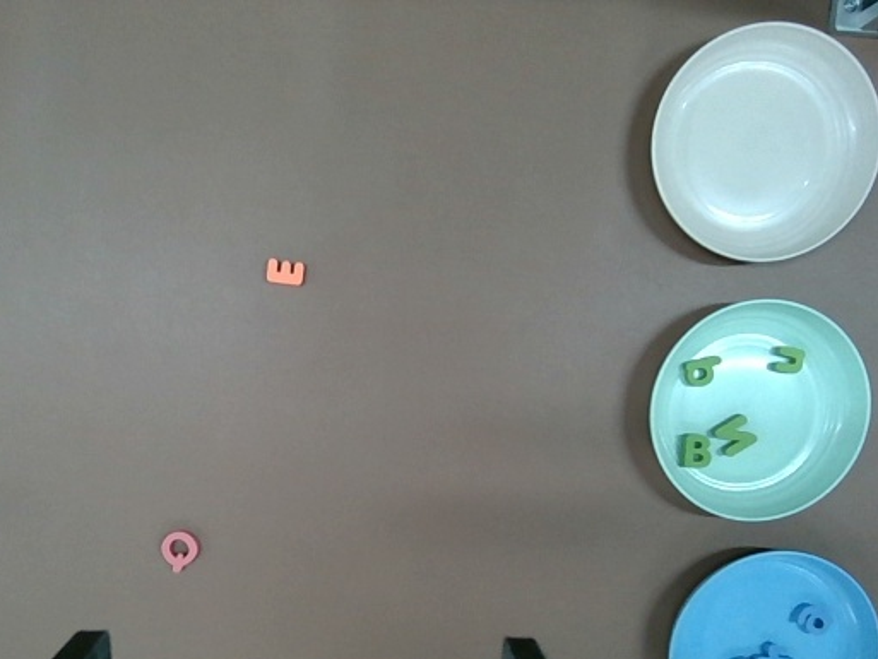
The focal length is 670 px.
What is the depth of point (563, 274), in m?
0.594
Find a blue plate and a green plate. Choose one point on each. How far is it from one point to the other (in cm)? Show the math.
Blue plate: at (776, 641), depth ≈ 62.6 cm
Green plate: at (760, 394), depth ≈ 60.3 cm
Offset across the image ≈ 23.6 cm
Depth offset = 62.6 - 60.3 = 2.3 cm
Straight-line distance = √(offset across the image² + depth offset²) = √(23.6² + 2.3²) = 23.7 cm
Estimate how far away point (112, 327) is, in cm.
59.4
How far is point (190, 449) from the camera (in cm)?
60.6
